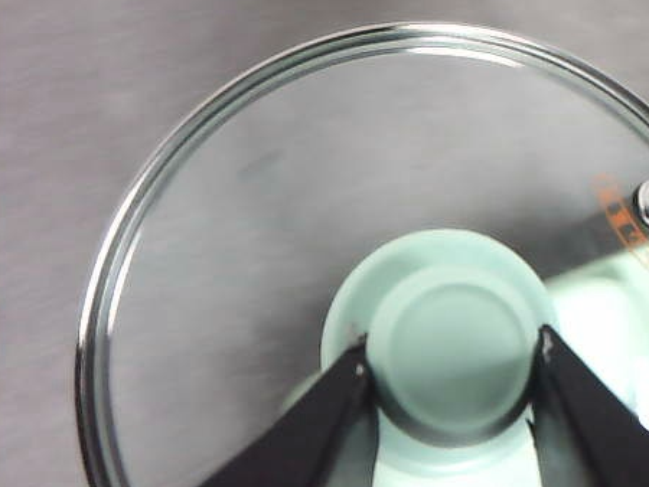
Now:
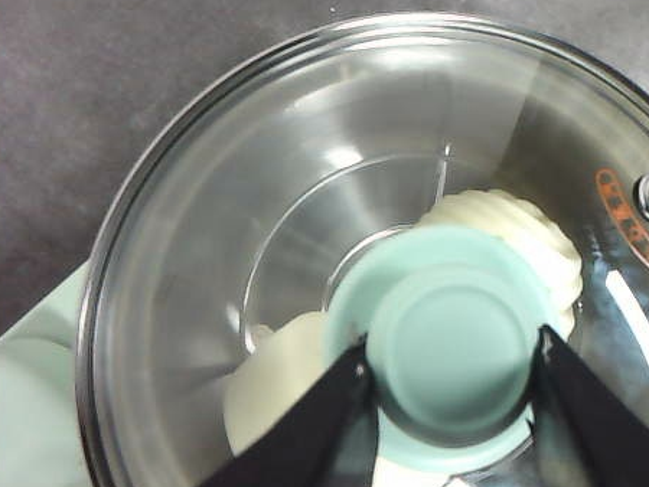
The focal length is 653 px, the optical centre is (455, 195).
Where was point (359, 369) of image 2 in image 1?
on the gripper
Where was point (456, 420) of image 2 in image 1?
moved
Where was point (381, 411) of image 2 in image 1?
moved
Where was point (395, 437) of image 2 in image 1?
moved
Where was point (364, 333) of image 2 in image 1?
moved
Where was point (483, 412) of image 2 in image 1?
moved
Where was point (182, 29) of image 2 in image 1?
out of view
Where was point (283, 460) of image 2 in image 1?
on the gripper
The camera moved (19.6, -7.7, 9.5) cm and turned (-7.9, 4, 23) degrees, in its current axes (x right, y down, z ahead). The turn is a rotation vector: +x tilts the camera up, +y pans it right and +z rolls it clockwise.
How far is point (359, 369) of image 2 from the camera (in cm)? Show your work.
In image 1: it moves with the camera, so can't triangulate
Depth by eye ≈ 10.4 cm
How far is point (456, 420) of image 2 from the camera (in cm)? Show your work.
In image 1: it moved, so can't triangulate
Depth by eye ≈ 10.3 cm
